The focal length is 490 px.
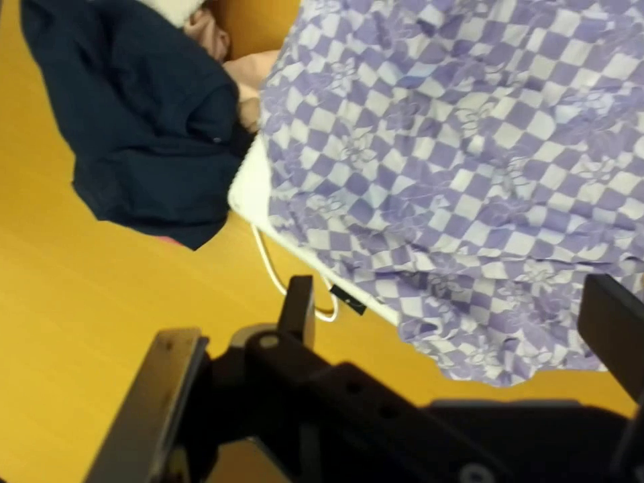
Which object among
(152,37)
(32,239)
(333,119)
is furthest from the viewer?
(32,239)

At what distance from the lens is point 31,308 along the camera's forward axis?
0.78 m

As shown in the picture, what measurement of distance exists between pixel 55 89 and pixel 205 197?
161mm

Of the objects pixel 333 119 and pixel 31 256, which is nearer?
pixel 333 119

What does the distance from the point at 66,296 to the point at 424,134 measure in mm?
619

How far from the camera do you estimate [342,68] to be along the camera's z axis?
34.9cm

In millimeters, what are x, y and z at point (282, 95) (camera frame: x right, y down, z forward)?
(-28, -108, 367)

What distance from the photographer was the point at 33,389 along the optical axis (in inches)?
33.57

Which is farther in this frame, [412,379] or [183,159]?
[412,379]

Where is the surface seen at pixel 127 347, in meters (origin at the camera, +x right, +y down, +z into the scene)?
(-0.286, 0.157, 0.753)

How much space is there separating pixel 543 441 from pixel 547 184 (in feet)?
0.96

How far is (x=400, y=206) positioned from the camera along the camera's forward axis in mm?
367

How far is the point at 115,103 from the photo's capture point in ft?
1.51

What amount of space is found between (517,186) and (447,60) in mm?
101

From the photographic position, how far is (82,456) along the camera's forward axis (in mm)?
879

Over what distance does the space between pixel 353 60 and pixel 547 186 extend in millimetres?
163

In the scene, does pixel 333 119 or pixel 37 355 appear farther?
pixel 37 355

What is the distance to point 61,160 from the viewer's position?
0.67 m

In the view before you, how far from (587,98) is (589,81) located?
1.1cm

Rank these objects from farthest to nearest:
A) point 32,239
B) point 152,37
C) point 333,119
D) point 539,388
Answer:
point 32,239, point 539,388, point 152,37, point 333,119

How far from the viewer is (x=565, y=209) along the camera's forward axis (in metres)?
0.34

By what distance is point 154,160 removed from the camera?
0.50 meters

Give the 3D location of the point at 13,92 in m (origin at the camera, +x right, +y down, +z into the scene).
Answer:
(-0.386, -0.188, 0.654)
